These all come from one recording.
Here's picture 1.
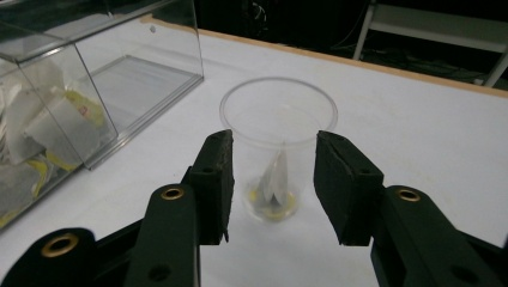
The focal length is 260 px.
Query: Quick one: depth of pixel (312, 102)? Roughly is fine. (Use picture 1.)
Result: 17cm
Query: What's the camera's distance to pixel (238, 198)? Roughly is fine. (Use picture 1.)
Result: 22cm
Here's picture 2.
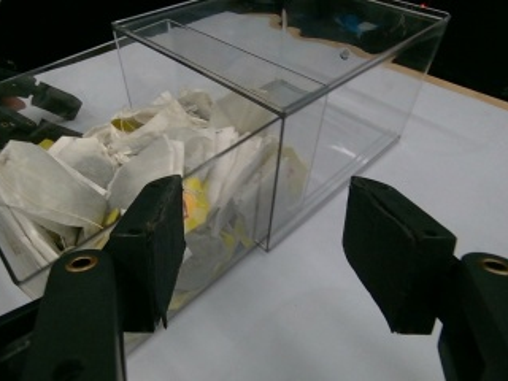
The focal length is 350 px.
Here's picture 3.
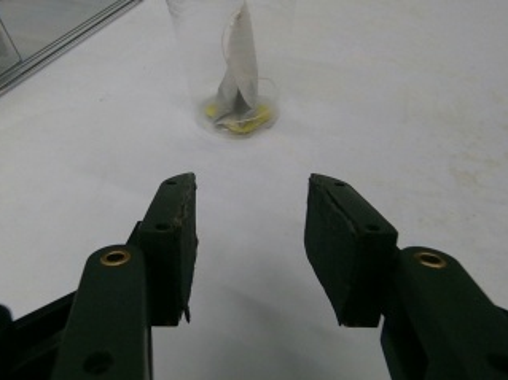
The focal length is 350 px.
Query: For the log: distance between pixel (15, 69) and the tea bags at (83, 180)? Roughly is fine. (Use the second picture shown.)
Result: 21cm
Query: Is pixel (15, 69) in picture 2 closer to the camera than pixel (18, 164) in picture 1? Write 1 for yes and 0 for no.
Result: 0
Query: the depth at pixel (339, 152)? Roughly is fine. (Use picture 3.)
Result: 18cm
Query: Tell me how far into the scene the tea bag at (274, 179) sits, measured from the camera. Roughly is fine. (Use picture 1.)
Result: 17cm
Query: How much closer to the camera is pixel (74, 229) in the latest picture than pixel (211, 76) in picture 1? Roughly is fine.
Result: 22cm
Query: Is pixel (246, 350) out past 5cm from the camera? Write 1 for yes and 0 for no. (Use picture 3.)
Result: 1
